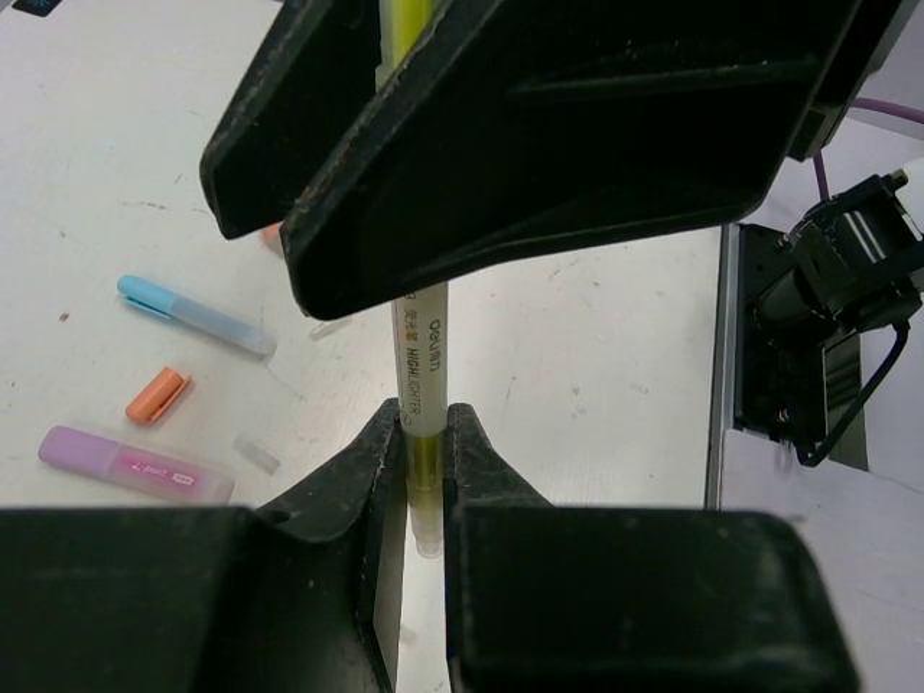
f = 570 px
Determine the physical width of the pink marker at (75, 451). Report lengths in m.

0.023m.

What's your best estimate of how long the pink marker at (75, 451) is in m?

0.119m.

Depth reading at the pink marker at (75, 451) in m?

0.351m.

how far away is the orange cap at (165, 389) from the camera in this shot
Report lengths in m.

0.373m.

